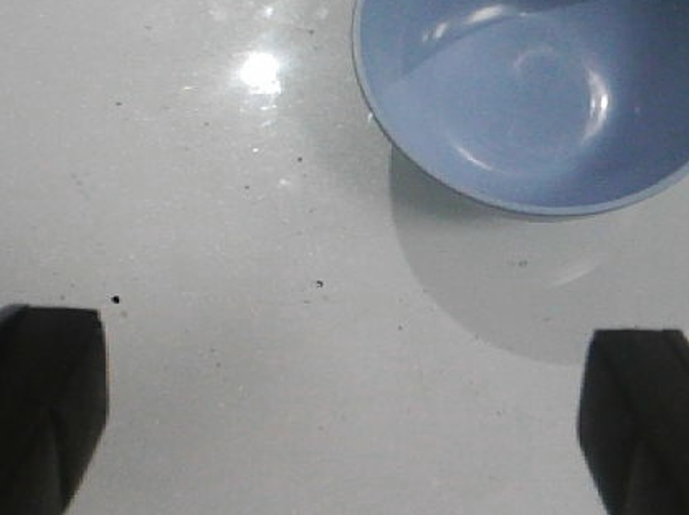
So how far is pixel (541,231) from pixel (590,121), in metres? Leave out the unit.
0.051
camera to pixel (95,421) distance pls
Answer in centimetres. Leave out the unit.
10.2
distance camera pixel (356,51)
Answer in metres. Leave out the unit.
0.277
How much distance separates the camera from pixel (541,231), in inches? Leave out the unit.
12.3
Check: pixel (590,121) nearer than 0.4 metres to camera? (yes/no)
Yes
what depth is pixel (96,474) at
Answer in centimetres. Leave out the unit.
29.8
